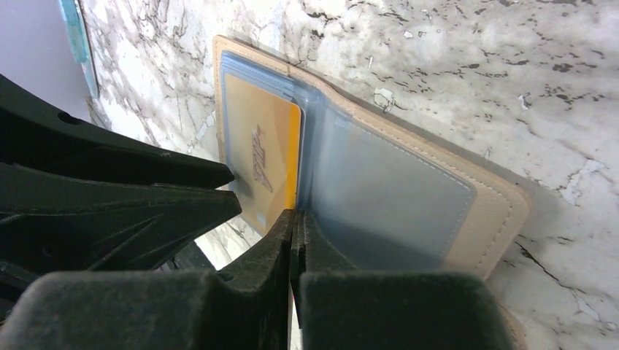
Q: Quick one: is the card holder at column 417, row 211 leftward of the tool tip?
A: no
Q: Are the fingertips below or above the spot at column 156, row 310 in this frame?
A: In the frame, the fingertips are above the spot at column 156, row 310.
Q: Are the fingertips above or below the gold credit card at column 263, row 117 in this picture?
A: The fingertips appear below the gold credit card at column 263, row 117 in the picture.
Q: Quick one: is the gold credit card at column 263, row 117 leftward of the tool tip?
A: yes
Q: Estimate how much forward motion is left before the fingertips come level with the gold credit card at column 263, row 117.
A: Close to 4.3 cm.
